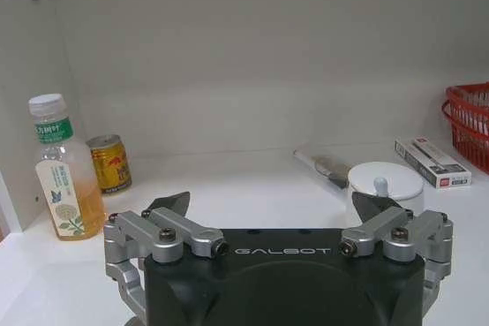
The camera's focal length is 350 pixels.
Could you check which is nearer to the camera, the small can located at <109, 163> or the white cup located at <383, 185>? white cup
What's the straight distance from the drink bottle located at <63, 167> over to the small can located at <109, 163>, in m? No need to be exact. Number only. 0.13
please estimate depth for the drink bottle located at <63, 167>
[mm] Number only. 450
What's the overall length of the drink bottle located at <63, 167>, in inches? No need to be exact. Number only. 8
